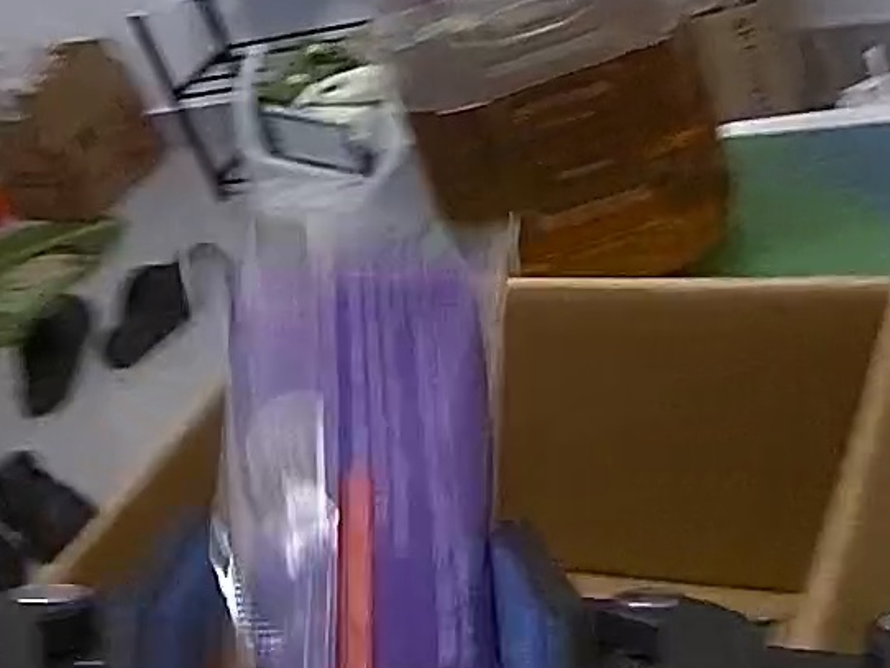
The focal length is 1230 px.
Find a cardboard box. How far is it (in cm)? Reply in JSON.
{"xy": [77, 140], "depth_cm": 248.5}
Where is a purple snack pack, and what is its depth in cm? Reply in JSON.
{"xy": [360, 407], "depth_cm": 14.3}
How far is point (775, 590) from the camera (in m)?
0.28
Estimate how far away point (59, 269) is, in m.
2.36
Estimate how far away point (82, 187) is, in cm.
248.8
